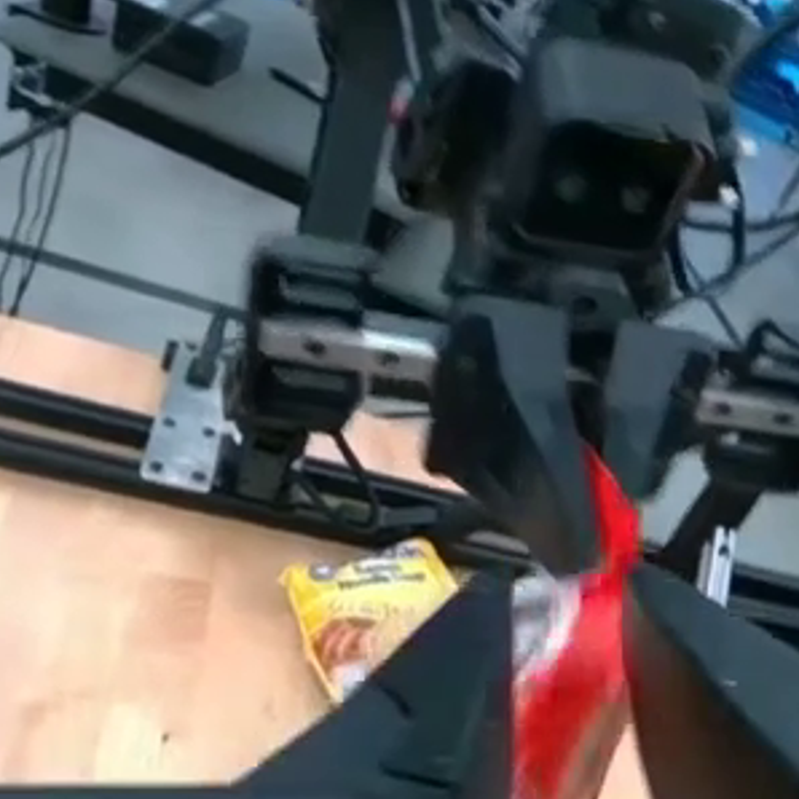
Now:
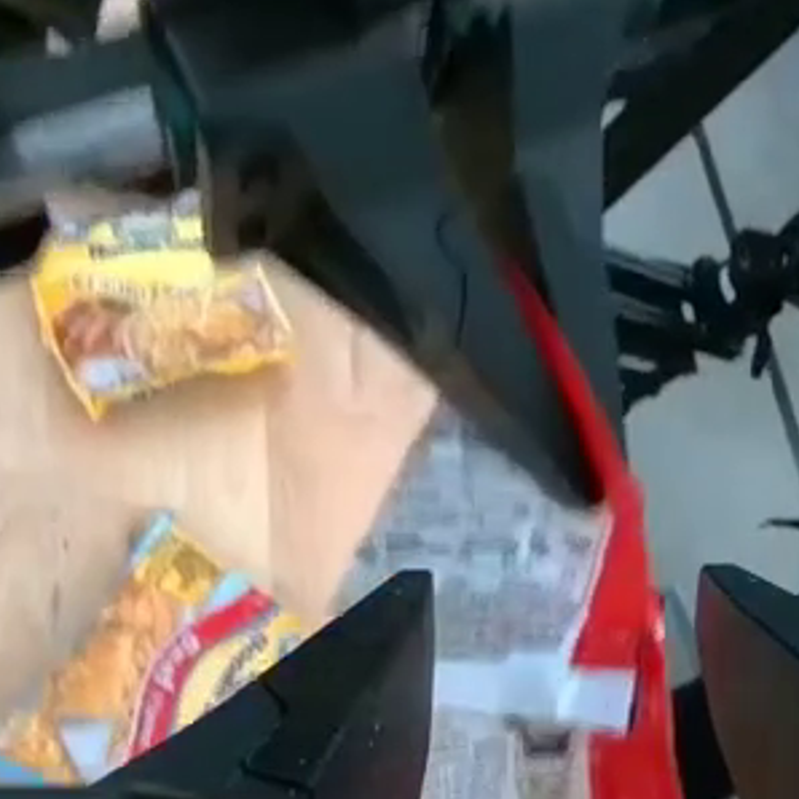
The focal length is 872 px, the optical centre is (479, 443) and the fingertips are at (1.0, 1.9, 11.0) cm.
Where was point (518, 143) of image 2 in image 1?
[607, 388]
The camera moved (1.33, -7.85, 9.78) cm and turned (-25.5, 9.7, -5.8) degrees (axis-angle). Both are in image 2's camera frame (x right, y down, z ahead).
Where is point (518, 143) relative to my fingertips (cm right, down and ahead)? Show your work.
Same point in image 1: (607, 388)
Lens distortion: small
With the camera's turn undone = (607, 388) rotated by (25.5, -9.7, 5.8) degrees = (491, -31)
Shift in y = -31 - 143 = -174 px
Pixels from centre = -31 - 443 = -474 px
Depth = (focal length * move down - pixels from centre * move ahead) / shift = (872 * (-7.85) - (-474) * 9.78) / (-174) = (-6845.2 - (-4635.72)) / (-174) = -2209.48 / (-174) = 12.7 cm
Right of the camera = (x - centre x) * depth / focal length = (518 - 479) * 12.7 / 872 = 0.6 cm
Down from the camera = (y - centre y) * depth / focal length = (143 - 443) * 12.7 / 872 = -4.4 cm
From the fingertips = (right, down, depth) - fingertips = (0.6, -4.4, 12.7) - (1.0, 1.9, 11.0) = (-0.4, -6.3, 1.7) cm
Between the fingers? no
